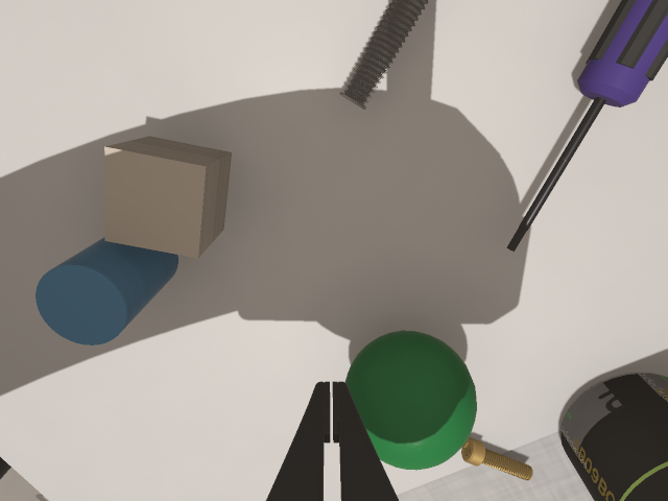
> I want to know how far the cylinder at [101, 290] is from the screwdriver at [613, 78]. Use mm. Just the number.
191
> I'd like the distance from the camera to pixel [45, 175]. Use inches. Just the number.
7.3
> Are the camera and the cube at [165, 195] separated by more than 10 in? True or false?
False
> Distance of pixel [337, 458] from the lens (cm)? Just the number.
23.7
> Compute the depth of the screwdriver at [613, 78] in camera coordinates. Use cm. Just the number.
14.5
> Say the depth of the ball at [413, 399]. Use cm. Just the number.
15.8
